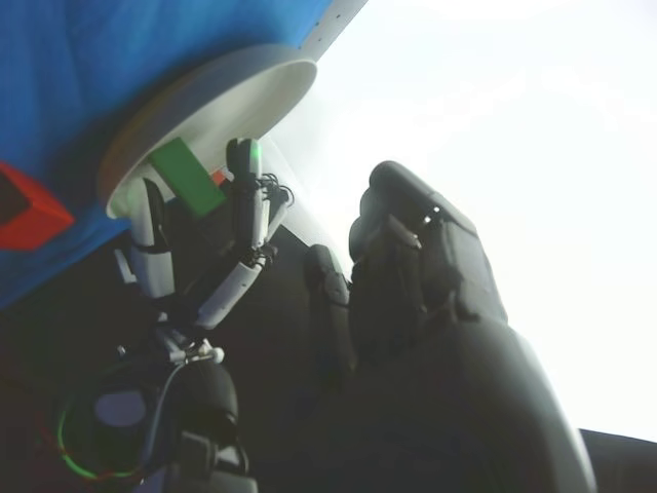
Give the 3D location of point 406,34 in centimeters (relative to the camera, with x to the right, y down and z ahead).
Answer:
(5.6, -23.4, 34.5)

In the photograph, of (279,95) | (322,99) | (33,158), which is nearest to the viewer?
(33,158)

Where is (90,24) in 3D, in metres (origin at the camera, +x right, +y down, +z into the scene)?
(-0.091, -0.083, 0.115)

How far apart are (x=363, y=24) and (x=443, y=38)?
86 millimetres

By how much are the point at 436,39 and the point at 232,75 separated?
24.6 centimetres

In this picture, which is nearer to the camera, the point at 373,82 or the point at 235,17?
the point at 235,17

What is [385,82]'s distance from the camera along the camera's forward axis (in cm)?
39.3

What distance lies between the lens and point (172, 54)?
0.166 m

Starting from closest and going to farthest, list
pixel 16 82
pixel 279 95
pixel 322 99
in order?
pixel 16 82
pixel 279 95
pixel 322 99

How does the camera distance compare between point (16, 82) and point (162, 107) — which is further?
point (162, 107)

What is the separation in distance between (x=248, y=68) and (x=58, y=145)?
0.346 feet

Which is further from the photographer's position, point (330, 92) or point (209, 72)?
point (330, 92)

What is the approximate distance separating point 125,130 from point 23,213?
0.070m

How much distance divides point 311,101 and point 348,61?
0.255ft

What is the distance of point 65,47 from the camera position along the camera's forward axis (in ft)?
0.382

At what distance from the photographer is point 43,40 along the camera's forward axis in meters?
0.108

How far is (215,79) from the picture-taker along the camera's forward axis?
182 mm

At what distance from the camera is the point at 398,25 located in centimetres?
34.1

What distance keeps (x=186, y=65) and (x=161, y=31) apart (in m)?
0.040

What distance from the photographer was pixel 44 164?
0.567 feet

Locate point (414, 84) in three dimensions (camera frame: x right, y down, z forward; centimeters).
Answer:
(7.1, -20.1, 38.2)

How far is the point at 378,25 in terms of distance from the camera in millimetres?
349

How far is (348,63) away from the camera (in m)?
0.393
